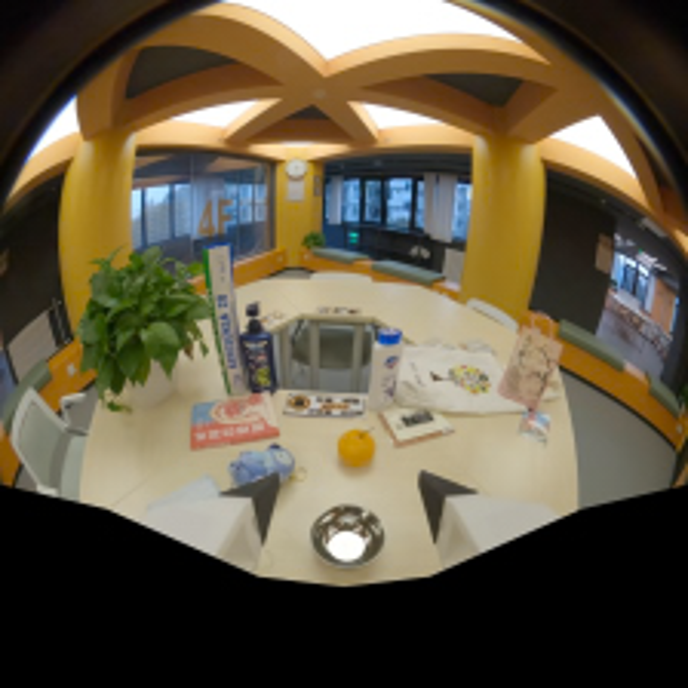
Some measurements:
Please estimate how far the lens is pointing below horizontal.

28 deg

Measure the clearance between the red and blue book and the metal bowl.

9.3 inches

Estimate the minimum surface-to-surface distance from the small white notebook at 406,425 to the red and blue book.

9.2 inches

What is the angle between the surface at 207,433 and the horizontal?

3 deg

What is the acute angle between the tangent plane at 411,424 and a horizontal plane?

0 deg

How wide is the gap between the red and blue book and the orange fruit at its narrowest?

5.5 inches

